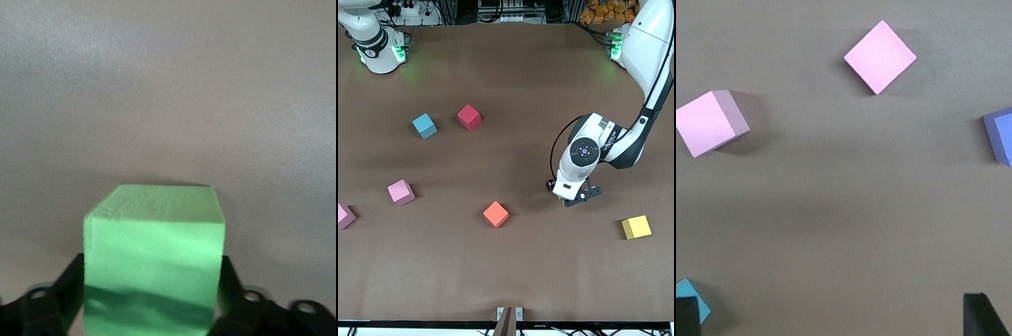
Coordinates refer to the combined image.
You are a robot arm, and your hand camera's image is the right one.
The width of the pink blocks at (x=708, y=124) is 3.0 inches.
